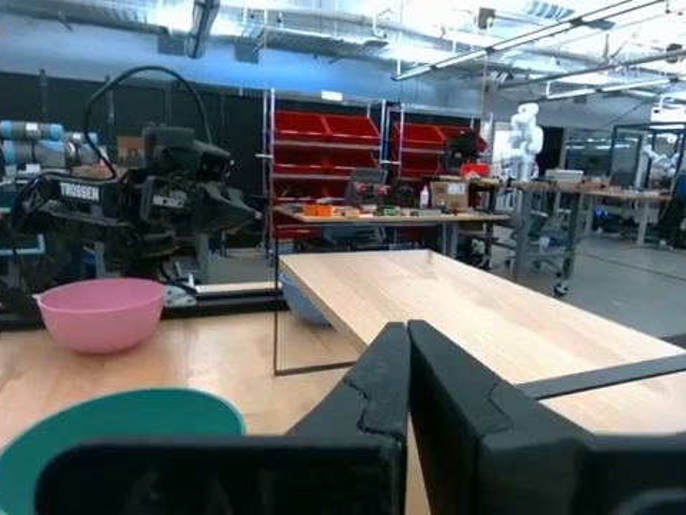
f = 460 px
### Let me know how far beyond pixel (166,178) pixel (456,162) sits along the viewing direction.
428.3 cm

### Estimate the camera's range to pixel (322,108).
493.8 cm

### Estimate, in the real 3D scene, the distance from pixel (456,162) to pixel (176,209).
463.4 cm

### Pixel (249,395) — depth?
50.8 cm

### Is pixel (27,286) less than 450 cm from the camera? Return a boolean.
true

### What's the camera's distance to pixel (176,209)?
59.0 cm

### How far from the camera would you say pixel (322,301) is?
37.8 cm

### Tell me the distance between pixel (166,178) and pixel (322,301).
34.6 cm

